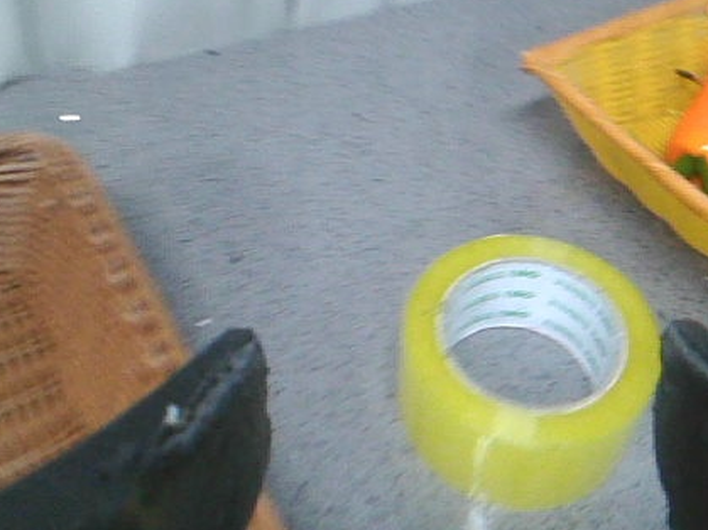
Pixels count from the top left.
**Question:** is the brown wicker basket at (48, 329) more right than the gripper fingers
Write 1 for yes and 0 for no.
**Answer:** 0

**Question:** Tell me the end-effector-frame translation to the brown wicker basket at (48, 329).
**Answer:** Left: 17.3 cm, then down: 11.2 cm, then forward: 22.1 cm

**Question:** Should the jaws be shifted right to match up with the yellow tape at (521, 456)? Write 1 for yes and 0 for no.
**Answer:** 1

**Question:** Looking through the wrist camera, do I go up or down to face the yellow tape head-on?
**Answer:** Down

